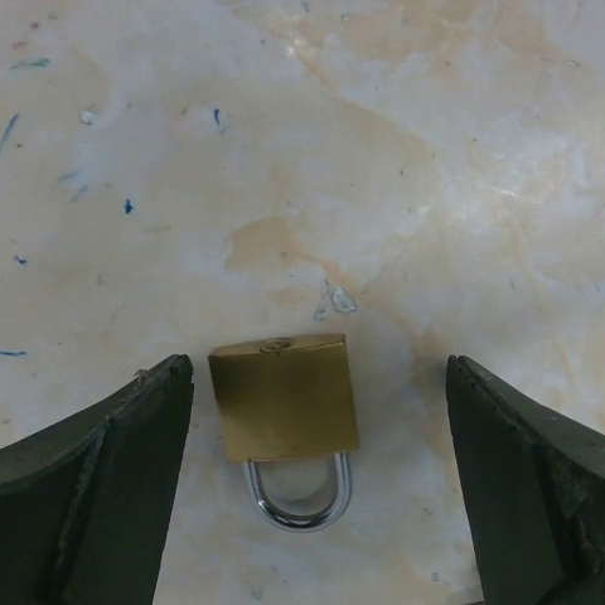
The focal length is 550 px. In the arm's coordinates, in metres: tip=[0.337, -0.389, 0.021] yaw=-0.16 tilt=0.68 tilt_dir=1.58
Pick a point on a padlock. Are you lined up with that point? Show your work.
Padlock: at (281, 377)
Where the gripper would land if it went straight down: (318, 373)
Offset right in the picture ~ -0.009 m
Offset up in the picture ~ 0.001 m
Picture right, in the arm's axes = (cos(yaw), sin(yaw)) = (cos(-0.16), sin(-0.16)) = (0.987, -0.159)
Picture up, in the arm's axes = (-sin(yaw), cos(yaw)) = (0.159, 0.987)
Move = offset right * picture right + offset up * picture up = -0.009 * (0.987, -0.159) + 0.001 * (0.159, 0.987) = (-0.009, 0.002) m
New position = tip + move = (0.337, -0.389) + (-0.009, 0.002) = (0.328, -0.387) m
Distance to move = sqrt((-0.009)**2 + 0.002**2) = 0.009 m
Lined up (within 0.02 m)? 0.009 < 0.02, so yes
